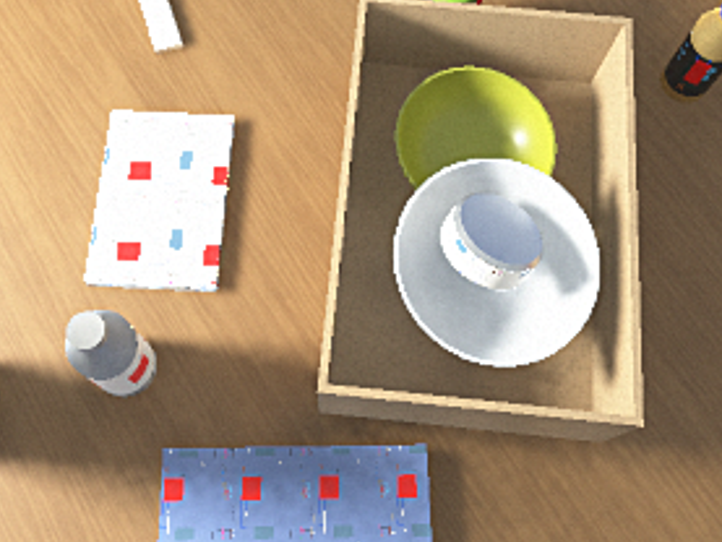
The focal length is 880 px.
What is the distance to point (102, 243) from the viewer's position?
2.819 feet

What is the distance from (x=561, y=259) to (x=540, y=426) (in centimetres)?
14.6

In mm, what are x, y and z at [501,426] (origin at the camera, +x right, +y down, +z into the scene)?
(124, 135, 800)

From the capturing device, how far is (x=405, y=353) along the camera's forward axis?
850 mm

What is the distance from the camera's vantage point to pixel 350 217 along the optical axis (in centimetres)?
88.7

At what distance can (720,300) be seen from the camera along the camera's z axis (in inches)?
34.57

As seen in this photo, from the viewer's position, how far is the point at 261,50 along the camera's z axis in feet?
3.089

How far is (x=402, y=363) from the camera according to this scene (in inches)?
33.35

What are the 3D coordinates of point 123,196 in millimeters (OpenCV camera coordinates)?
(-238, -75, 874)

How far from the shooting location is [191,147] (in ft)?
2.924

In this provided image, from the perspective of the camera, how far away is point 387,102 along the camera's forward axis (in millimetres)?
925

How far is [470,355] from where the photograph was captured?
74.0cm

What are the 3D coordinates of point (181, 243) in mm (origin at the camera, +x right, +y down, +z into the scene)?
(-177, -28, 862)
